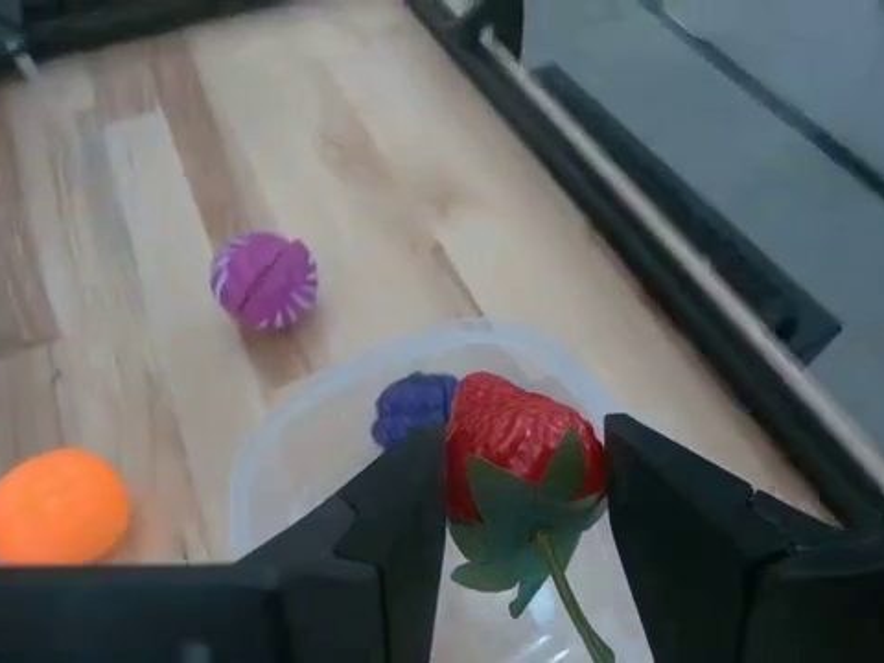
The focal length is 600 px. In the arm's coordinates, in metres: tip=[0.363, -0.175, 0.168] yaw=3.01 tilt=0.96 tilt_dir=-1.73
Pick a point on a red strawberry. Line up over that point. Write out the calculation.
Red strawberry: at (514, 448)
Spot straight below the gripper: (526, 437)
Gap right in the picture ≈ -0.003 m
Gap up in the picture ≈ -0.005 m
Picture right, in the arm's axes = (cos(yaw), sin(yaw)) = (cos(3.01), sin(3.01)) = (-0.991, 0.131)
Picture up, in the arm's axes = (-sin(yaw), cos(yaw)) = (-0.131, -0.991)
Move = gap right * picture right + gap up * picture up = -0.003 * (-0.991, 0.131) + (-0.005) * (-0.131, -0.991) = (0.004, 0.005) m
Target = tip + move = (0.363, -0.175) + (0.004, 0.005) = (0.367, -0.170) m
Length of the move = sqrt(0.004^2 + 0.005^2) = 0.006 m
Lined up before moving (within 0.02 m)? 0.006 < 0.02, so yes
